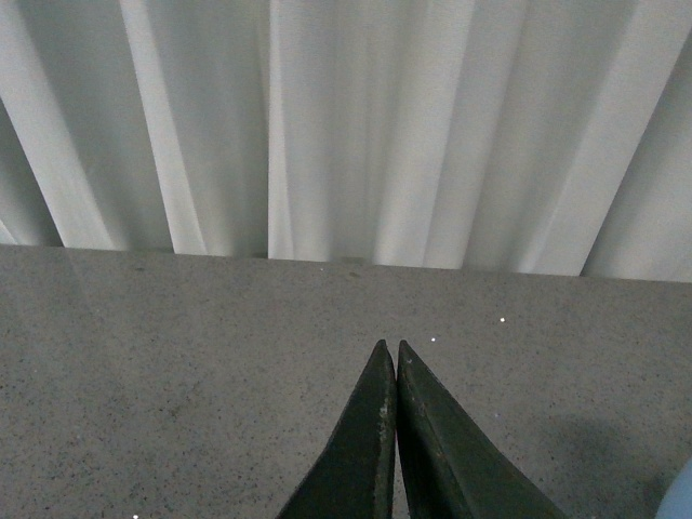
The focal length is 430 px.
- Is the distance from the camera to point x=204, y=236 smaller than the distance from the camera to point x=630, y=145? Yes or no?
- No
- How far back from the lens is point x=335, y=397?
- 0.41 m, roughly.
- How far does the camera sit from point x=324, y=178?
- Maybe 0.52 m.
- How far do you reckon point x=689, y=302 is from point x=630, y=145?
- I get 0.23 m.
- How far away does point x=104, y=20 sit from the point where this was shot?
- Depth: 0.45 m.
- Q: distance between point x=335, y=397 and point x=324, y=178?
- About 0.26 m.
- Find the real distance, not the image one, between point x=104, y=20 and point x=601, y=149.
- 0.55 m or so.
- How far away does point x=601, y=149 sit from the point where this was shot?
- Approximately 0.47 m.
